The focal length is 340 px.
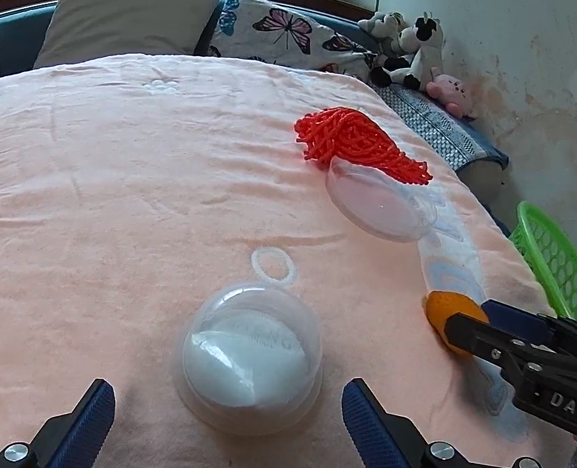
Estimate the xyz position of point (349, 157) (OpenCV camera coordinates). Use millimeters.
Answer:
(49, -60, 263)

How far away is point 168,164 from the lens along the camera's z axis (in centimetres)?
23.9

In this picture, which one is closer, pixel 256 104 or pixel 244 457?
pixel 244 457

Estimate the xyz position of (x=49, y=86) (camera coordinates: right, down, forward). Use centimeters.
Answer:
(-27.2, -19.6, 31.3)

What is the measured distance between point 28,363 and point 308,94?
42.6 cm

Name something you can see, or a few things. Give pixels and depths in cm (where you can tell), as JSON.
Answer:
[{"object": "clear plastic dome cup", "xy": [248, 360]}, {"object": "pink blanket", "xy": [60, 226], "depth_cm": 17.3}]

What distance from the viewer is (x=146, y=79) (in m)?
0.359

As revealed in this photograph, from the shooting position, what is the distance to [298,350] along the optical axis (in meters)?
0.154

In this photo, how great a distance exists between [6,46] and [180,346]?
125.0 centimetres

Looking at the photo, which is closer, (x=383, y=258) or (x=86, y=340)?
(x=86, y=340)

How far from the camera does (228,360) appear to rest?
138 millimetres

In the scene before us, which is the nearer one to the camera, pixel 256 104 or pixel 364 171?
pixel 364 171

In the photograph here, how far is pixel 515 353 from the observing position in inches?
5.38

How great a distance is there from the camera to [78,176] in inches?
8.18

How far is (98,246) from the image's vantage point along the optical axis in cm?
16.9

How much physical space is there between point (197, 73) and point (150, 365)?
0.382 meters

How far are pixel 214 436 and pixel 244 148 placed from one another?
22.2cm

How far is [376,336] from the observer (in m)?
0.181
